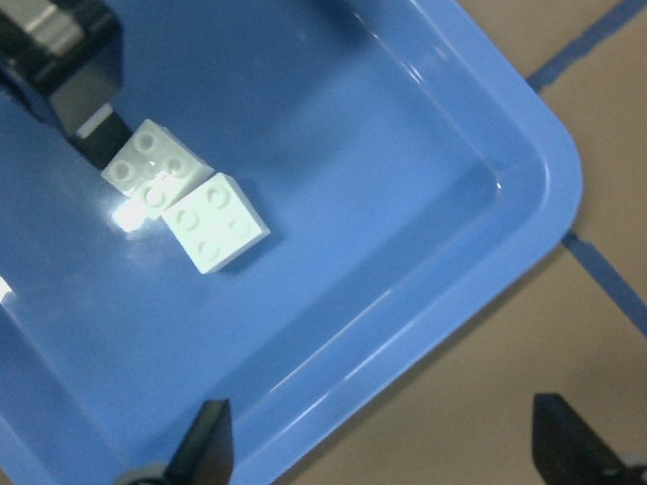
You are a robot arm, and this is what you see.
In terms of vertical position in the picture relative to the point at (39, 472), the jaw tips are further up.
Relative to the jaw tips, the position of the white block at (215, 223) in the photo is higher.
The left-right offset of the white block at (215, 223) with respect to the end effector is 2.6 inches left.
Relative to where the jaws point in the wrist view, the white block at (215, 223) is 2.1 inches up.
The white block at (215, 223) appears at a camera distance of 8.2 inches.
